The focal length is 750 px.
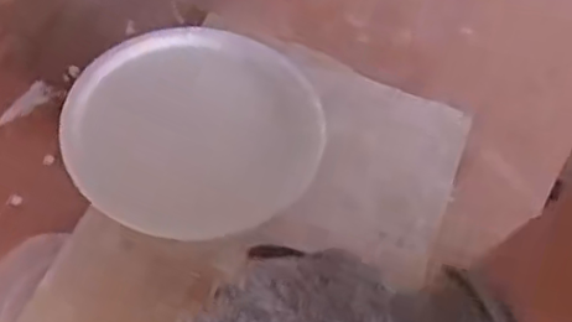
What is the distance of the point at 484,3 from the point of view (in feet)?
2.226

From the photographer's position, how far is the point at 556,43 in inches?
26.36

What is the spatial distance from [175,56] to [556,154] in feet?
0.984

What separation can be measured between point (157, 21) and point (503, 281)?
0.426 meters

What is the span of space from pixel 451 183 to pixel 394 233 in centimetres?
6.3

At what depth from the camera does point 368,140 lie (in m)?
0.591

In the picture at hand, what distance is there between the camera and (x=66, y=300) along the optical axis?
1.601ft

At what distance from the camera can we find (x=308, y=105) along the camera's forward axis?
54.1cm

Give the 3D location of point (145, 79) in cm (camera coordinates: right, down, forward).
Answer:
(-10.0, -5.8, 52.6)

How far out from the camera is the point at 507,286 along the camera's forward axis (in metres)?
0.324

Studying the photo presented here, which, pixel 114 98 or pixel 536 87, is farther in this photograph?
pixel 536 87

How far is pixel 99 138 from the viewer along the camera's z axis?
1.614 ft

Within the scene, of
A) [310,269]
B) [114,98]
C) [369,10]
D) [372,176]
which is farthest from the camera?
[369,10]

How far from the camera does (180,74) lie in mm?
538

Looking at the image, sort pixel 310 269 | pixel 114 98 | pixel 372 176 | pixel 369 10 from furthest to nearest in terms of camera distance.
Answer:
pixel 369 10
pixel 372 176
pixel 114 98
pixel 310 269

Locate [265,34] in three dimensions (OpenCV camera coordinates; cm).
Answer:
(-1.8, -10.7, 63.6)

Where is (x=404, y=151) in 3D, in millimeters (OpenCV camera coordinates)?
(89, -8, 593)

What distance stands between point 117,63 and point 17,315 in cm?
18.4

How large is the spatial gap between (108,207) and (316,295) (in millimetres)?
221

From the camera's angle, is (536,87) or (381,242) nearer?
(381,242)

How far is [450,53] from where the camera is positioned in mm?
649

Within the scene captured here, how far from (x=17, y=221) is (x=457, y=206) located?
1.044ft

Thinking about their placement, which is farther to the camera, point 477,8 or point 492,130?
point 477,8
